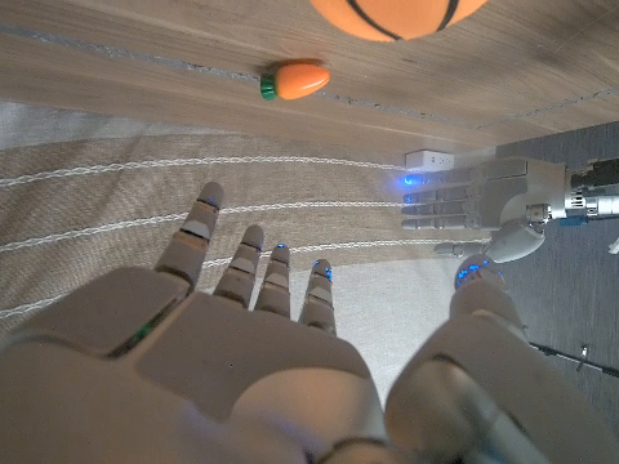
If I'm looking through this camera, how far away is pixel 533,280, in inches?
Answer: The camera is 74.7 inches from pixel 533,280.
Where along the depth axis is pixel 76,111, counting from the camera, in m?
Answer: Looks like 0.526 metres.
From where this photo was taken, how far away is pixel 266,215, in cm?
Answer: About 70.2 centimetres.
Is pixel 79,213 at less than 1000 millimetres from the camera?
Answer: Yes.
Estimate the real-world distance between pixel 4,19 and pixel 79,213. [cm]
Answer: Estimated: 32.9 centimetres.
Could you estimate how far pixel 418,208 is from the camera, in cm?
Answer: 47.3 centimetres or so.
